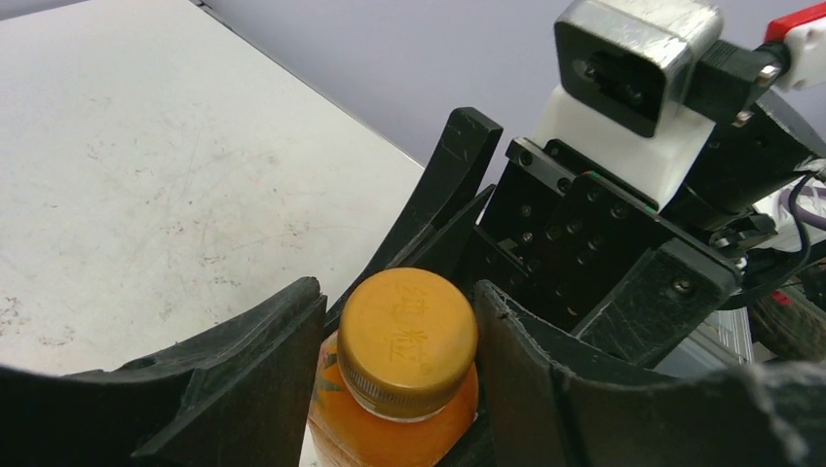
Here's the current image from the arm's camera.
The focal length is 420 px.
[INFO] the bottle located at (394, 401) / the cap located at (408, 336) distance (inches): 0.7
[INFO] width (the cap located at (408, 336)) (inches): 1.5
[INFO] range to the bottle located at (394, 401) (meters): 0.108
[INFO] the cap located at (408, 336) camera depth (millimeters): 113
